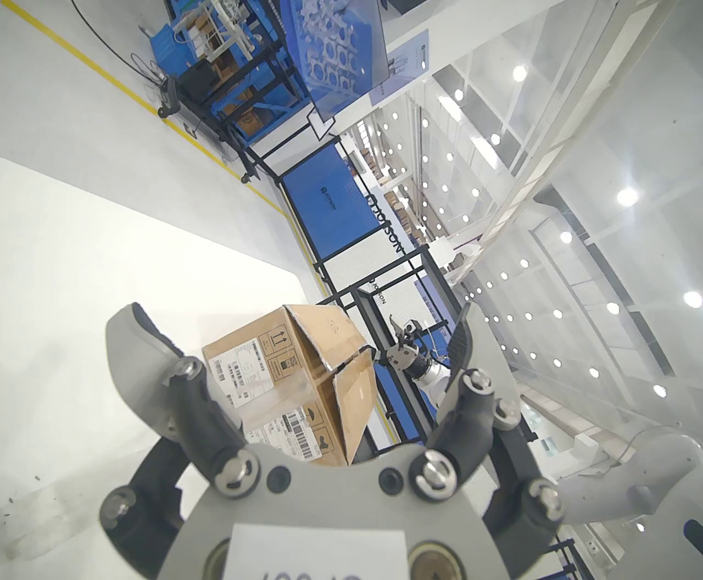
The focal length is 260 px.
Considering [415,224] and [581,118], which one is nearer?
[581,118]

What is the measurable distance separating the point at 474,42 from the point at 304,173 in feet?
8.963

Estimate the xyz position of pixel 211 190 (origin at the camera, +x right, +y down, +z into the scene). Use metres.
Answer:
(-0.999, -0.834, 2.082)

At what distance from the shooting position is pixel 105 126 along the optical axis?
1.321m

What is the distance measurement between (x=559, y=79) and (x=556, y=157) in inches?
42.48

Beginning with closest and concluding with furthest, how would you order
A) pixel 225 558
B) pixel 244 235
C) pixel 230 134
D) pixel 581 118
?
pixel 225 558 → pixel 244 235 → pixel 230 134 → pixel 581 118

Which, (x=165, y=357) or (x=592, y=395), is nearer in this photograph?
(x=165, y=357)

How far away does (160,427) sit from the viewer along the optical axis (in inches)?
3.09

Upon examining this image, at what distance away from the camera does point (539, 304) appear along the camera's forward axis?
5.142m

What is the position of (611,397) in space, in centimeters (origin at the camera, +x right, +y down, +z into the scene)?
(488.9, 183.0, 429.4)

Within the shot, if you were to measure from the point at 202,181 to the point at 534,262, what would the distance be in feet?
18.579

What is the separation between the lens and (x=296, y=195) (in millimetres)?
3786

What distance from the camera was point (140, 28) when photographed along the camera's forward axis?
213.2 cm

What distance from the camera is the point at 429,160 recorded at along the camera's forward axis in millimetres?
5507

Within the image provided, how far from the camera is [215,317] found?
0.487 meters

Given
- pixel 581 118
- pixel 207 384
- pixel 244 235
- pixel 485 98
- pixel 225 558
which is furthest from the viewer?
pixel 485 98

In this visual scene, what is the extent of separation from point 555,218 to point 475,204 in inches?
57.63

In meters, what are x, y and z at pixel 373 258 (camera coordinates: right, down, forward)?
(0.477, -0.452, 3.344)

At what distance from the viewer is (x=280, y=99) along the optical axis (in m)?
2.851

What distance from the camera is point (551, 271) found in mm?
4636

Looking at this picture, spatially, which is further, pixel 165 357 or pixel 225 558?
pixel 165 357

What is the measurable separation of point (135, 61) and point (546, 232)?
236.70 inches

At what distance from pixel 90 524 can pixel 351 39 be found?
308.3 centimetres
